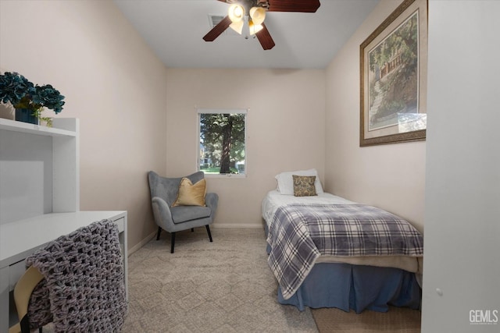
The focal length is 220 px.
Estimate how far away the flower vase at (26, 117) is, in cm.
116.5
